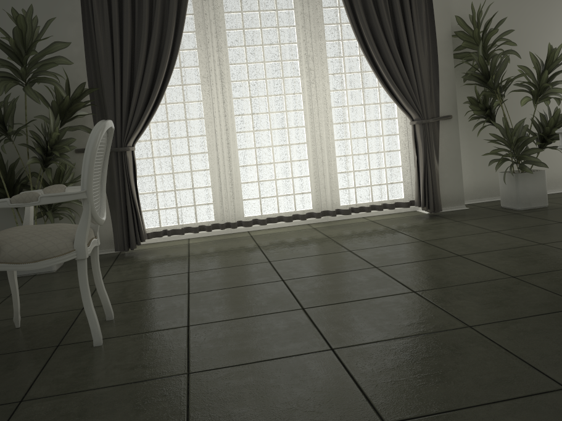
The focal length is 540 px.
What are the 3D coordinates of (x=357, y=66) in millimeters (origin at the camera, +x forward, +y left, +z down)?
(5172, -740, -1390)

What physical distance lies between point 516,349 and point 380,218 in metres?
3.43

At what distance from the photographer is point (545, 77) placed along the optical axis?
5.10 meters

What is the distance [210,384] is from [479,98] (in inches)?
172

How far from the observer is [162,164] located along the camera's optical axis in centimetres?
497

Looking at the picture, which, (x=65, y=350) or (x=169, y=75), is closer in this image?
(x=65, y=350)

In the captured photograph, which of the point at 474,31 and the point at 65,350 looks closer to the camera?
the point at 65,350

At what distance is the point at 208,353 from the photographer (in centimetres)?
238

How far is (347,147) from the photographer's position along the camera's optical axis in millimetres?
5318

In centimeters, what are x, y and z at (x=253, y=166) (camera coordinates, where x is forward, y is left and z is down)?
(517, 26, -42)

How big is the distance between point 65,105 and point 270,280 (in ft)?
7.54

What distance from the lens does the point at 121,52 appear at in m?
4.73

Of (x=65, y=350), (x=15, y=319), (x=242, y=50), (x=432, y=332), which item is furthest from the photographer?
(x=242, y=50)

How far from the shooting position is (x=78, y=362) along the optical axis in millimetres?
2439

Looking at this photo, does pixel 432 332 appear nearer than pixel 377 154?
Yes

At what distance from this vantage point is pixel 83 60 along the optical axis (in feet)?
15.9

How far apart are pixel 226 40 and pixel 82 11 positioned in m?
1.26

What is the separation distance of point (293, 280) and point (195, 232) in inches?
72.8

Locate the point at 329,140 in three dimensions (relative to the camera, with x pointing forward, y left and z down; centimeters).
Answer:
(518, -46, -67)

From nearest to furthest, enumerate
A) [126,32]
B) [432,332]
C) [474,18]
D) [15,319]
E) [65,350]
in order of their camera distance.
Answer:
1. [432,332]
2. [65,350]
3. [15,319]
4. [126,32]
5. [474,18]

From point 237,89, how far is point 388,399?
3.70 meters

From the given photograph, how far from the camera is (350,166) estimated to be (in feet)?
17.5

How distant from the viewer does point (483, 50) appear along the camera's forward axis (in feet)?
17.4
